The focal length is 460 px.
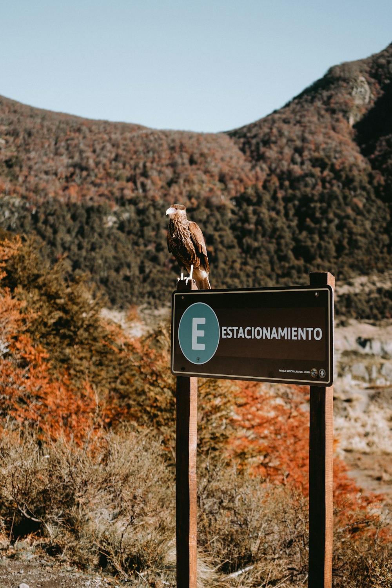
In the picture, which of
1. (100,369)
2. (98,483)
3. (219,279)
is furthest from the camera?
(219,279)

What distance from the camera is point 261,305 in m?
2.38

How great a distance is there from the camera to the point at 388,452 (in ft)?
61.1

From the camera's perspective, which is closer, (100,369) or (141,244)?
(100,369)

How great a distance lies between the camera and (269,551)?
4.66 metres

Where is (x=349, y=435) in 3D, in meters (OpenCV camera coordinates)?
(6.40, 5.92, 19.41)

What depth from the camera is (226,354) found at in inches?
96.8

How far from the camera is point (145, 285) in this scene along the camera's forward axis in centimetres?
3372

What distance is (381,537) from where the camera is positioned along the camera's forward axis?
5.96 metres

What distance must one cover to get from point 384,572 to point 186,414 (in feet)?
7.80

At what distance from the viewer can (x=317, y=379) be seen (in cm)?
209

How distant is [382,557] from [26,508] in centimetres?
366

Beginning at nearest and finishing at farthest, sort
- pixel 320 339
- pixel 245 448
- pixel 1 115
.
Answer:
pixel 320 339
pixel 245 448
pixel 1 115

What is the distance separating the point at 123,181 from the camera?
4362cm

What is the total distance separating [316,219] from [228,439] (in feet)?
99.4

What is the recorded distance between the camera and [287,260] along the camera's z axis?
35406mm

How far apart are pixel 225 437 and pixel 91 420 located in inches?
117

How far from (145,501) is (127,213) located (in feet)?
120

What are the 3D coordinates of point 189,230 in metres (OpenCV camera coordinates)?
(-0.04, -0.42, 3.07)

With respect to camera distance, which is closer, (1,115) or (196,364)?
(196,364)

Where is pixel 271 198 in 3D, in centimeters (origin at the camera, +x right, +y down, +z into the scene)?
(680, -863, 4181)

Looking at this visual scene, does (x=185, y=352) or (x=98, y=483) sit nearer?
(x=185, y=352)

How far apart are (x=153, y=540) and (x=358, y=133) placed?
1941 inches
